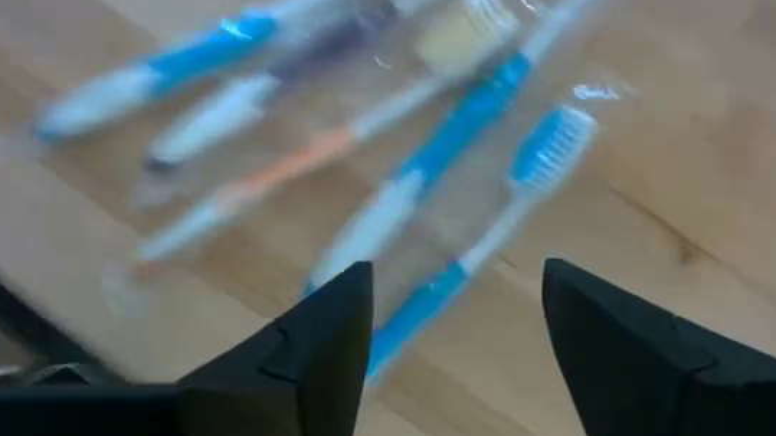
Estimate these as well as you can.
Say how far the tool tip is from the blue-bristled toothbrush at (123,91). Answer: Close to 169 mm.
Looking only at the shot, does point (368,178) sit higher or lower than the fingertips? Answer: In the shot, point (368,178) appears higher than the fingertips.
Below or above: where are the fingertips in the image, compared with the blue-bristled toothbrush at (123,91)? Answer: The fingertips appear below the blue-bristled toothbrush at (123,91) in the image.
